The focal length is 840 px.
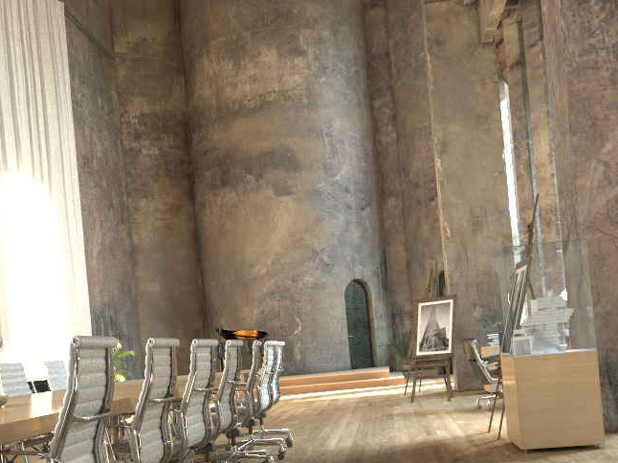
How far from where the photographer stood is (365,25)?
23655mm

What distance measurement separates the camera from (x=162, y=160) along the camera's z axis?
22576mm

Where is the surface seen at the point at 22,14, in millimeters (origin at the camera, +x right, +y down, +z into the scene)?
(-5322, -3981, 16071)

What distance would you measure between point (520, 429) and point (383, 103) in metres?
17.8

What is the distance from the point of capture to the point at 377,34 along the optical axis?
23597 millimetres

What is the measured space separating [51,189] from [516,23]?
901cm

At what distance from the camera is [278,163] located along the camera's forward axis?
21.4 m

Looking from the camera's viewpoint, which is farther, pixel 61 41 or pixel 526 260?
pixel 526 260

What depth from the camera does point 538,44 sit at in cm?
1370

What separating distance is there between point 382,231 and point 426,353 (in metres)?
10.4

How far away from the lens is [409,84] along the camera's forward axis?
2242cm

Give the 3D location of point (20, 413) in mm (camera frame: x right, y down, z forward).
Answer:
(-1121, 700, 3148)

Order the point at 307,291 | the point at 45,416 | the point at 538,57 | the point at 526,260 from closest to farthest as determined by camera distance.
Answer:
the point at 45,416, the point at 538,57, the point at 307,291, the point at 526,260

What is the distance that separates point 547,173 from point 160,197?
38.3 feet

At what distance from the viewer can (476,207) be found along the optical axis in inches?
564

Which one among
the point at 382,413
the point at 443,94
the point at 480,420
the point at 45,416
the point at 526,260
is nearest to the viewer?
the point at 45,416

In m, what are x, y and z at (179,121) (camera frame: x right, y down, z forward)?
(-3.53, -2.93, 23.32)

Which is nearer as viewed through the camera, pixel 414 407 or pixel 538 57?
pixel 414 407

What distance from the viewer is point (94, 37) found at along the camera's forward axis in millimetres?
20462

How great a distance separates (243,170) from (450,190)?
27.1 feet

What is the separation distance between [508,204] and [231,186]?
9116mm

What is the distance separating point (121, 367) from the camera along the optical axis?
19.5 meters

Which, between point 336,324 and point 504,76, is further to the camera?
point 336,324
